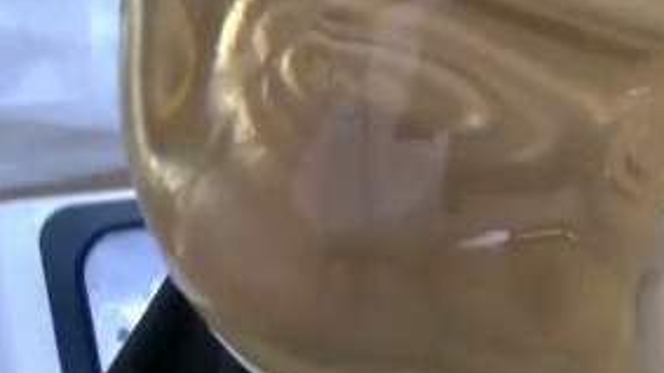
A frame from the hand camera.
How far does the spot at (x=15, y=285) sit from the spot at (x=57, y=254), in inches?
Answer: Straight line: 0.5 inches.
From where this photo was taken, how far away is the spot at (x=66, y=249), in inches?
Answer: It's roughly 8.6 inches from the lens.
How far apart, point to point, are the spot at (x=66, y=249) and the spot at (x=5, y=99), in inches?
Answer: 1.7 inches
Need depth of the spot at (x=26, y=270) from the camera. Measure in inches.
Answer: Its depth is about 8.4 inches.
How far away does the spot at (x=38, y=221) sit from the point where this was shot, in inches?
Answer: 8.6 inches, roughly.
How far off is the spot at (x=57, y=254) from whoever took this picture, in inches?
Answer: Roughly 8.6 inches from the viewpoint.
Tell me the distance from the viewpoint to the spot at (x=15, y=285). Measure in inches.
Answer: 8.3 inches, roughly.
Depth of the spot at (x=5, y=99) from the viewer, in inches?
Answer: The depth is 8.3 inches.
